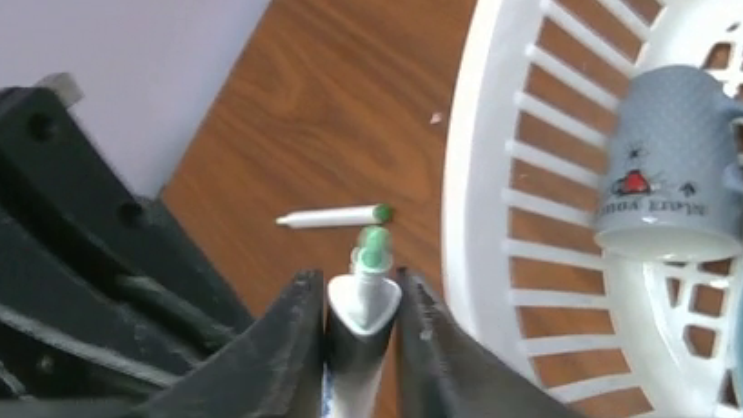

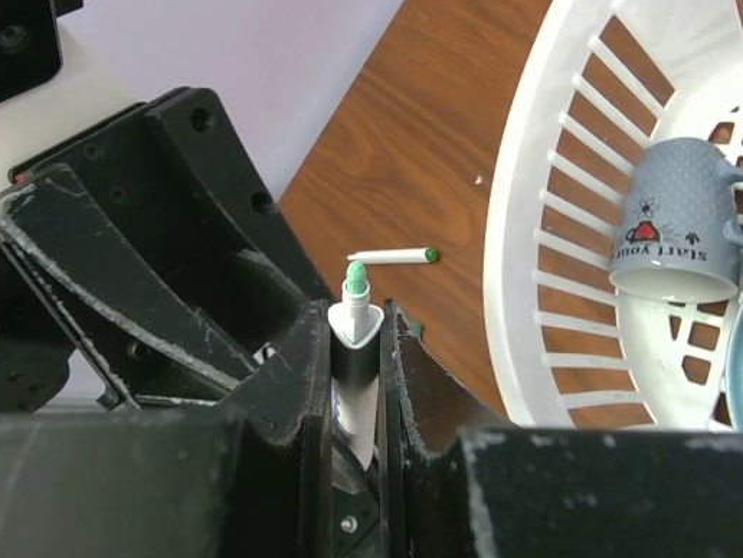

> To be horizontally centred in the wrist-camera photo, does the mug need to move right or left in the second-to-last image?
left
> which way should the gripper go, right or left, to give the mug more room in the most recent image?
left
